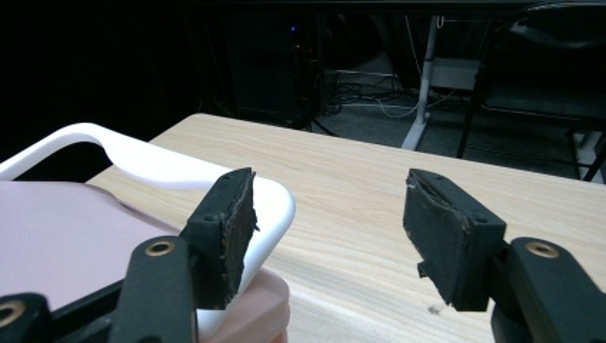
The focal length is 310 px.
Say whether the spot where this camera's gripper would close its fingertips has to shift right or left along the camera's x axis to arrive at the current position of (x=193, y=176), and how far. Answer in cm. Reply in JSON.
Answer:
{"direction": "left", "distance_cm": 7.5}

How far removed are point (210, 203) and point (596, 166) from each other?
146.3cm

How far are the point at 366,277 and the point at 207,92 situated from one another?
1425mm

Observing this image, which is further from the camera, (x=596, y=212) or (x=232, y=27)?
(x=232, y=27)

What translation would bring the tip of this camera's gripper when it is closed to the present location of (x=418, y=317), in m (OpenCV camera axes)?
(0.104, 0.137, 0.190)

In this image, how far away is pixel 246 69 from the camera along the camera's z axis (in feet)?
5.42

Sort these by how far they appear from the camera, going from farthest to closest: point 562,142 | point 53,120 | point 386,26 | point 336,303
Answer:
point 386,26 > point 562,142 > point 53,120 > point 336,303

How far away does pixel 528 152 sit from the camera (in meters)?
1.50

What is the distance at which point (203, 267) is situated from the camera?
0.221 feet

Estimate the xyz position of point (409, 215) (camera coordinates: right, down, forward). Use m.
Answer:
(0.037, 0.015, 0.107)

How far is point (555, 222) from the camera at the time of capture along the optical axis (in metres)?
0.38

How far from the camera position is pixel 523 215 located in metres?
0.40

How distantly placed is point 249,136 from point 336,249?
12.79 inches

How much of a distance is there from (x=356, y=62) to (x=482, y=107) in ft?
3.99

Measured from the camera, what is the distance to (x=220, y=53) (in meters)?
1.60

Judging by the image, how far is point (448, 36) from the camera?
1766mm

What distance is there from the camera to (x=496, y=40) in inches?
37.28

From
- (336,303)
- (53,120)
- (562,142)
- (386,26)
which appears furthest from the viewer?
(386,26)

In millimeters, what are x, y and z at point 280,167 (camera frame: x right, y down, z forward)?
(-36, -5, 522)

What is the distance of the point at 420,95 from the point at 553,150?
2.229 ft

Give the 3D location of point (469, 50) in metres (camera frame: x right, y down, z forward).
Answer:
(0.960, -0.692, 1.774)

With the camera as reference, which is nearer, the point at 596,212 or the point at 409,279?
the point at 409,279

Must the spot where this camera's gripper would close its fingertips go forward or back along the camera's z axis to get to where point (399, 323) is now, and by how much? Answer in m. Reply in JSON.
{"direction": "forward", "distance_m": 0.187}

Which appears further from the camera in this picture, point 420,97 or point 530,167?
point 420,97

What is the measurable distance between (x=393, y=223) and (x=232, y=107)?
1523 millimetres

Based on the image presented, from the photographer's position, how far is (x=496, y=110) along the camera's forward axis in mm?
1085

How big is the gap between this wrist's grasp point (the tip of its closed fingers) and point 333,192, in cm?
35.3
